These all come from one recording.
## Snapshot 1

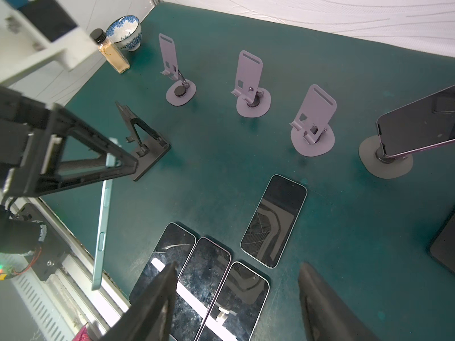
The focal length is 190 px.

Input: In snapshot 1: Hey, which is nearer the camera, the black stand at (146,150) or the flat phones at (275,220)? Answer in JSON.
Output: {"value": "flat phones"}
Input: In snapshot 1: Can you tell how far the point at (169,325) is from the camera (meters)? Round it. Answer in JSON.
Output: {"value_m": 0.08}
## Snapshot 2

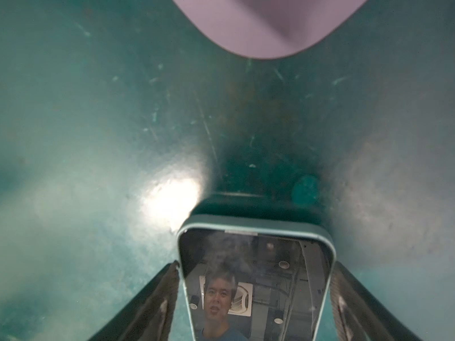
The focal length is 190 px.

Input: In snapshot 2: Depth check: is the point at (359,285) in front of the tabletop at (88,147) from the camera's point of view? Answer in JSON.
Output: {"value": true}
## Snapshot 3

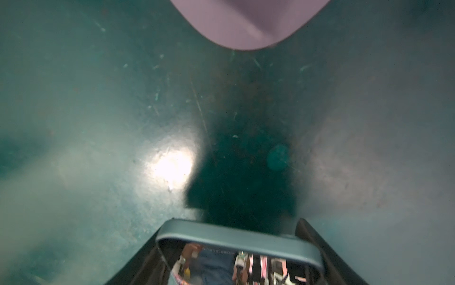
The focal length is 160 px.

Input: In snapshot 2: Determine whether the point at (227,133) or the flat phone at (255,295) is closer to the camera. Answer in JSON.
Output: {"value": "point at (227,133)"}
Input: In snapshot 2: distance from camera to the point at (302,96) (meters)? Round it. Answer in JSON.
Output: {"value_m": 0.07}
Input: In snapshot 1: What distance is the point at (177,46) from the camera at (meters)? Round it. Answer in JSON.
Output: {"value_m": 0.61}
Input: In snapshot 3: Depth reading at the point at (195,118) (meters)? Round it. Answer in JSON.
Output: {"value_m": 0.08}
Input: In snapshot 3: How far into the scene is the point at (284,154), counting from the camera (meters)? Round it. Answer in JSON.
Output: {"value_m": 0.09}
